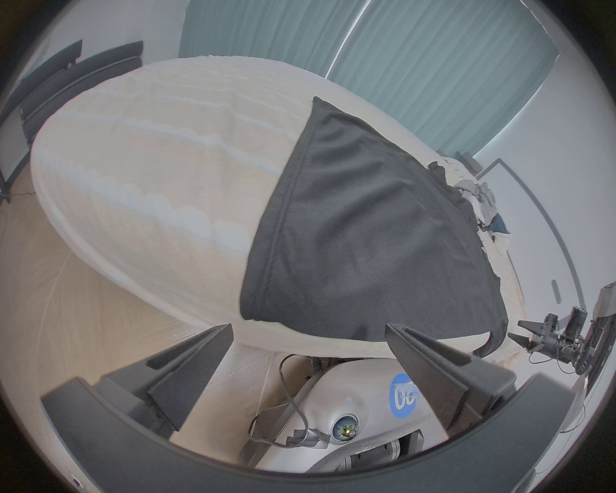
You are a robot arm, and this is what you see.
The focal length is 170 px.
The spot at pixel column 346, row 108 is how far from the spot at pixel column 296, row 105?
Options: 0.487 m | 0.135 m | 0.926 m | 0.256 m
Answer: 0.256 m
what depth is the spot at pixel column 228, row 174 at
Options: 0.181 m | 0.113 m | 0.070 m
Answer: 0.113 m
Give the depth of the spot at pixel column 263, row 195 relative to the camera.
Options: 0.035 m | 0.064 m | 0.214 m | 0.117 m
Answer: 0.117 m
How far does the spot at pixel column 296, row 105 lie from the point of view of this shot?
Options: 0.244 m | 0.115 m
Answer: 0.244 m
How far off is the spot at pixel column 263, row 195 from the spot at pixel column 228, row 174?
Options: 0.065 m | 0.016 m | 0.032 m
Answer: 0.032 m
